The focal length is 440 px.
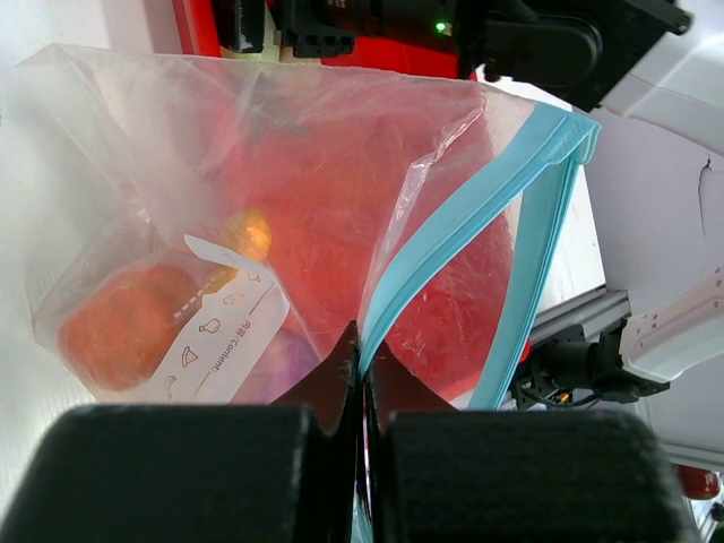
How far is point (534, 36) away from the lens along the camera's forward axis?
0.724 feet

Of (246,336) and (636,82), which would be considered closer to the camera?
(246,336)

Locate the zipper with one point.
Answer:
[476, 204]

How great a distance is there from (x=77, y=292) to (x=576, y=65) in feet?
1.043

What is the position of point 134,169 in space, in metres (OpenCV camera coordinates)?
(-0.155, -0.071, 0.294)

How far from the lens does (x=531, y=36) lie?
0.726 feet

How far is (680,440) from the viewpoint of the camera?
2.484 ft

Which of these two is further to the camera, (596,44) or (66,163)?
(66,163)

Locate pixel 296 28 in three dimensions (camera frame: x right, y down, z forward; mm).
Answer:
(-44, -158, 282)

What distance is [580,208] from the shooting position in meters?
0.725

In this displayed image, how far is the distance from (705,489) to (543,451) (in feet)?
3.406

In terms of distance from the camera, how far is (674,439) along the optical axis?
0.764 m

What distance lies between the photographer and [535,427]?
34 mm

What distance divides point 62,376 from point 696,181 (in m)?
0.847

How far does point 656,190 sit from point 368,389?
0.818 meters

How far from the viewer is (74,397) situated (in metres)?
0.273

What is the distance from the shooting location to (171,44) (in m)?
0.329

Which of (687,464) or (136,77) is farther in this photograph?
(687,464)
